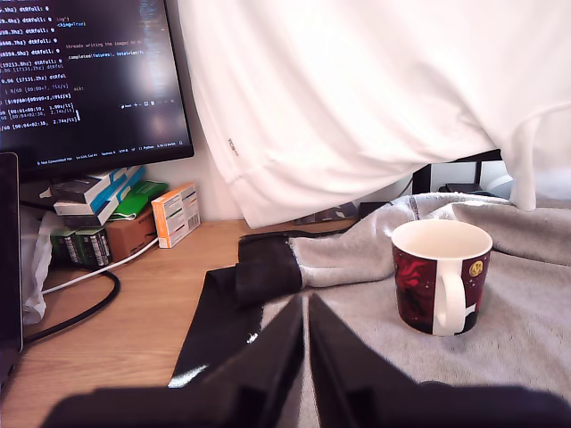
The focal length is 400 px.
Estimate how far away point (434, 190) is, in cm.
57.1
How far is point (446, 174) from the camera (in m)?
0.561
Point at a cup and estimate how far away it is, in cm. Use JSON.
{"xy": [426, 299], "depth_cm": 35.3}
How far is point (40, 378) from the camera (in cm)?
37.9
